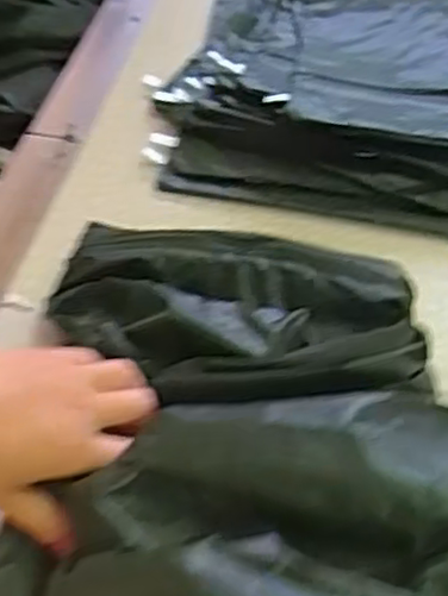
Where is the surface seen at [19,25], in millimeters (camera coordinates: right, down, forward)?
(-326, -436, 1278)

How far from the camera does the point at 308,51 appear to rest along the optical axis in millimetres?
688

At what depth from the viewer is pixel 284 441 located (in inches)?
15.02

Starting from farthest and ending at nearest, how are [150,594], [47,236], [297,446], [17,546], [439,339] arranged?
[47,236]
[439,339]
[17,546]
[297,446]
[150,594]

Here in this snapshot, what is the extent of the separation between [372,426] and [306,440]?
0.111 ft

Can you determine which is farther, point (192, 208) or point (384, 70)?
point (384, 70)

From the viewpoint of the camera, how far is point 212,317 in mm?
490

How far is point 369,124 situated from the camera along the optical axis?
60.2cm

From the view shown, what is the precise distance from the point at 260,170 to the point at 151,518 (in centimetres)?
31.7

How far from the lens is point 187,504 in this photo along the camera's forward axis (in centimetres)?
39.1

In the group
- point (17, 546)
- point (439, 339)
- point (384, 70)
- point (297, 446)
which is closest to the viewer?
point (297, 446)

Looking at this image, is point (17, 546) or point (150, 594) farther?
point (17, 546)

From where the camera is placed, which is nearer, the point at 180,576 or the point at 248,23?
the point at 180,576

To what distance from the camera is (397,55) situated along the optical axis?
0.700 metres

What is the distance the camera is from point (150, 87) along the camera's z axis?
0.677 m

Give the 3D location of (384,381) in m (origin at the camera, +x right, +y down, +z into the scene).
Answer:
(0.084, 0.043, 0.419)

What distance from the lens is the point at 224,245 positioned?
1.686 feet

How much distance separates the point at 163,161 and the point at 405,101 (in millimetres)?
201

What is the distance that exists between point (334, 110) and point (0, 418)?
13.69 inches

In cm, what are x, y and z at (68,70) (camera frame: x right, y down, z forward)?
(-13.8, -20.3, 71.2)

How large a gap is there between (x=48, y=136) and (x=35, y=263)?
0.136m

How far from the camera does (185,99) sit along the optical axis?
25.47 inches

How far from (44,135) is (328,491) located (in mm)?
401
